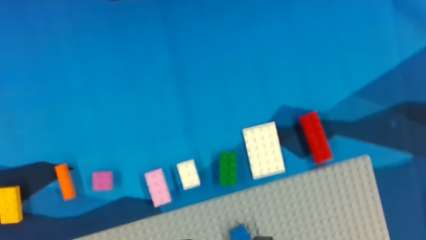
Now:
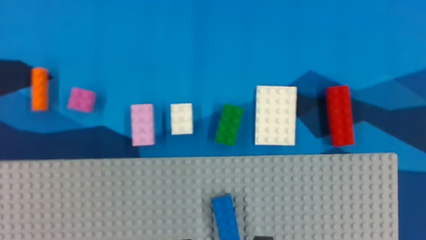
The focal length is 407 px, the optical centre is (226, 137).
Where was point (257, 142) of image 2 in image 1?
[254, 175]
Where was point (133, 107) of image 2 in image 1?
[146, 175]
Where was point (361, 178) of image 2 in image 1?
[345, 182]
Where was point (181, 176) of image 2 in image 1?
[200, 219]
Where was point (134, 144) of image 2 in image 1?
[155, 205]
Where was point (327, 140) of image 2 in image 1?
[311, 159]
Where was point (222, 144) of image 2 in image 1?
[226, 184]
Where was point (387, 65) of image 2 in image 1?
[344, 85]
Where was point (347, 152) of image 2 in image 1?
[329, 164]
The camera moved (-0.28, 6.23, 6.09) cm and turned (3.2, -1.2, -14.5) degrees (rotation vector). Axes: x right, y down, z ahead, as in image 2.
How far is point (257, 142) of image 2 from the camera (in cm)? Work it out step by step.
In image 1: (254, 175)
Lens distortion: small
Corrected for the turn = (254, 175) rotated by (-3.2, 1.2, 14.5) degrees = (249, 205)
Shift in y = 205 - 142 = 63 px
Pixels from centre = 205 - 137 = 68 px
Depth = (focal length · move down - pixels from centre · move ahead) / shift = (407 · 6.23 - 68 · 6.09) / 63 = (2535.61 - 414.12) / 63 = 2121.49 / 63 = 33.7 cm
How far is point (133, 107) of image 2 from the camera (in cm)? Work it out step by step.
In image 1: (146, 175)
Lens distortion: small
Corrected for the turn = (146, 175) rotated by (-3.2, 1.2, 14.5) degrees = (145, 177)
Shift in y = 177 - 107 = 70 px
Pixels from centre = 177 - 137 = 40 px
Depth = (focal length · move down - pixels from centre · move ahead) / shift = (407 · 6.23 - 40 · 6.09) / 70 = (2535.61 - 243.6) / 70 = 2292.01 / 70 = 32.7 cm
